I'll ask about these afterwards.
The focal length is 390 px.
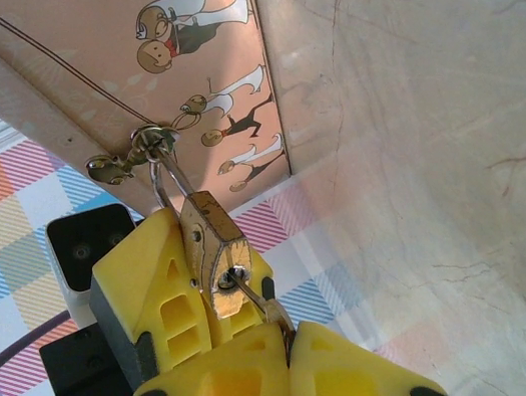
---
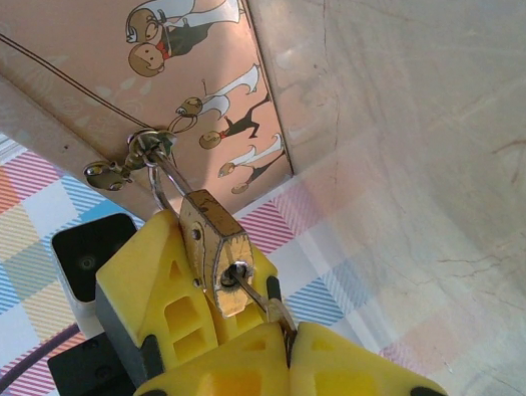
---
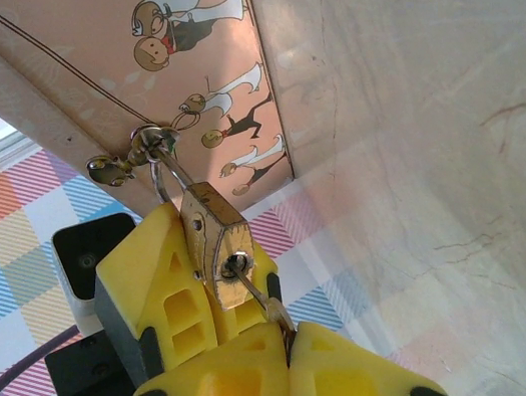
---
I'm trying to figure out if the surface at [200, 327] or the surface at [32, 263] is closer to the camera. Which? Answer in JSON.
{"answer": "surface at [200, 327]"}
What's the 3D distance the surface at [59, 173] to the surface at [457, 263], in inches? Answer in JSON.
{"answer_in": 33.8}
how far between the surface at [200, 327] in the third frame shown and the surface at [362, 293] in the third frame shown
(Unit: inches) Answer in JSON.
{"answer_in": 6.5}
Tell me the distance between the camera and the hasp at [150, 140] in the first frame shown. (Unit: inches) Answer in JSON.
{"answer_in": 6.5}
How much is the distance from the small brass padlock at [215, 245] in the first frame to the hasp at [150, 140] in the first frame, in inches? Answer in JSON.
{"answer_in": 2.8}
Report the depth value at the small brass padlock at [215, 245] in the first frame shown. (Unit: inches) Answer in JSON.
{"answer_in": 4.6}
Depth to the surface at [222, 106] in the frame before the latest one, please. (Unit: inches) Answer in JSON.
{"answer_in": 6.6}
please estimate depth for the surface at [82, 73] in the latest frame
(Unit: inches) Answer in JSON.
{"answer_in": 4.8}
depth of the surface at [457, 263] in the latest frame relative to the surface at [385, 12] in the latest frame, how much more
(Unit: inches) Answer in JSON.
{"answer_in": 1.1}
